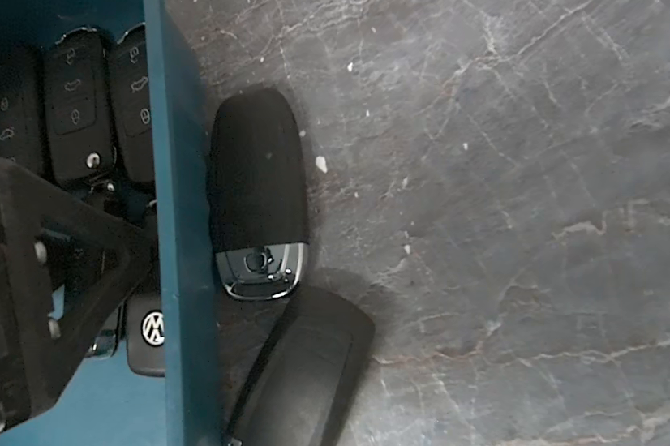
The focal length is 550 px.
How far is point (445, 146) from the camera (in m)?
0.206
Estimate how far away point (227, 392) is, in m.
0.225
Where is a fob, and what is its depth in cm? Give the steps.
Location: (255, 140)
Edge pixels: (254, 91), (262, 299)
Span in pixels = √((262 - 254)² + (299 - 91)²) = 208 px
Real span ≈ 7.7 cm
Distance = focal length × real span / span in pixels = 550 × 7.7 / 208 = 20.4 cm
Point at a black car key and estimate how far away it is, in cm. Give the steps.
Location: (82, 151)
Edge pixels: (70, 34), (84, 182)
Span in pixels = √((84 - 70)² + (182 - 34)²) = 149 px
Real span ≈ 6.5 cm
Distance = focal length × real span / span in pixels = 550 × 6.5 / 149 = 24.0 cm
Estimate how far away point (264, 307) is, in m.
0.224
